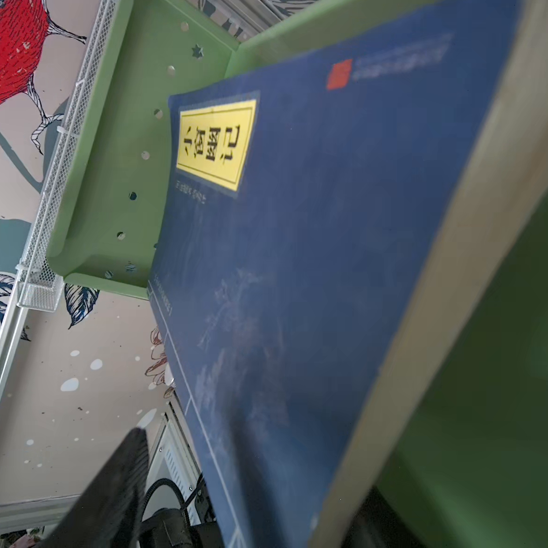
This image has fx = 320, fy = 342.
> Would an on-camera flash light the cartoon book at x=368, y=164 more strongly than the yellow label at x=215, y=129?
yes
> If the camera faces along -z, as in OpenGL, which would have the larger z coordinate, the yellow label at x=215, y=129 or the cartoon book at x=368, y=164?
the cartoon book
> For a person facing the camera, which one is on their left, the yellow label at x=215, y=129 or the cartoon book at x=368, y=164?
the cartoon book
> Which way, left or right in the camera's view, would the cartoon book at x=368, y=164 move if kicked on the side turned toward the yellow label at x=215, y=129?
right
